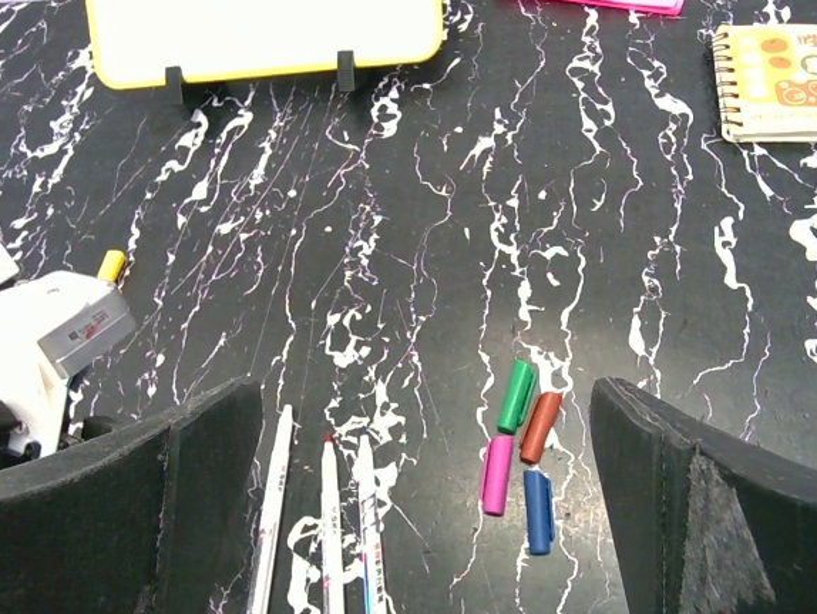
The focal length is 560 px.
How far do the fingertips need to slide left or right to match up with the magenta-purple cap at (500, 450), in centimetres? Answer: Right by 3.4 centimetres
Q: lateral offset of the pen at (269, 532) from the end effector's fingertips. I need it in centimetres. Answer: Left by 9.5 centimetres
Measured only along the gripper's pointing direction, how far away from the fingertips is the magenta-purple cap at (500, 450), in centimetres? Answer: Approximately 6.1 centimetres
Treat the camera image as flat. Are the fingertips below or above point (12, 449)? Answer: Above
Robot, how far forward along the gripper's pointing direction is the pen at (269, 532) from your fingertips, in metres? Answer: Approximately 0.029 metres
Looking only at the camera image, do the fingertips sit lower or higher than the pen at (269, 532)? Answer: Higher
